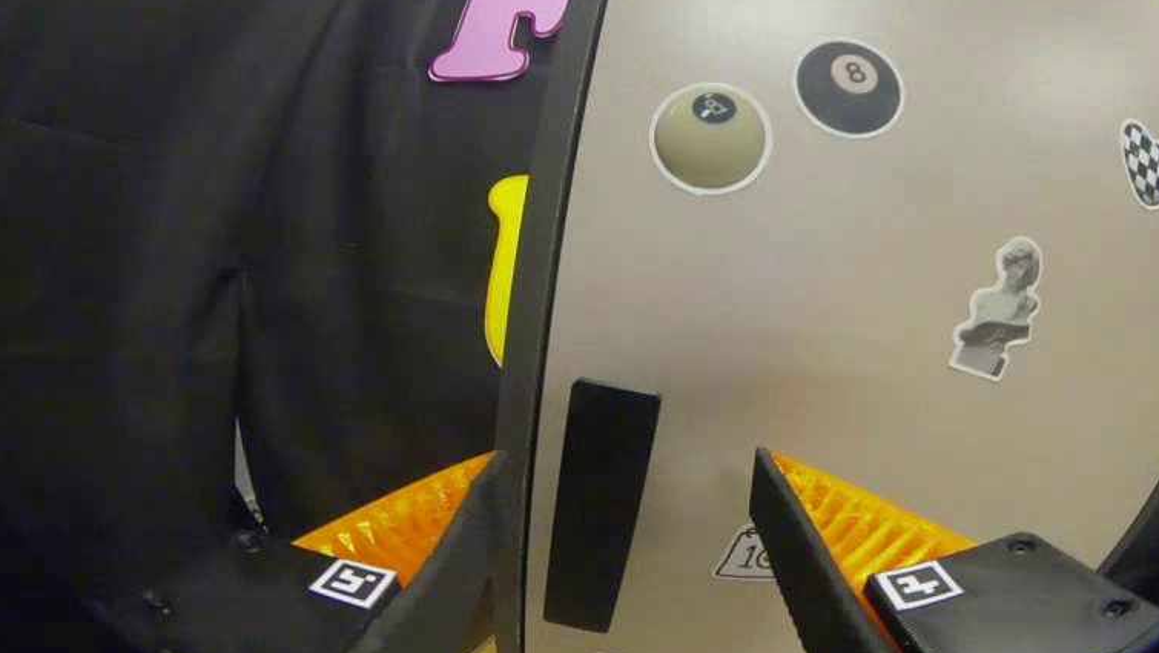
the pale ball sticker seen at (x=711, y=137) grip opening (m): 0.04
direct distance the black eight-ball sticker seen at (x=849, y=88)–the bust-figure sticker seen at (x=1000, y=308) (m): 0.11
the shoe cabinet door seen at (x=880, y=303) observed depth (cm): 17
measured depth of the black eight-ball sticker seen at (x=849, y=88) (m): 0.17
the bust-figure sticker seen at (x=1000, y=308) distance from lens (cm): 16
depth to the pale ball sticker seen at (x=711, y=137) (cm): 18
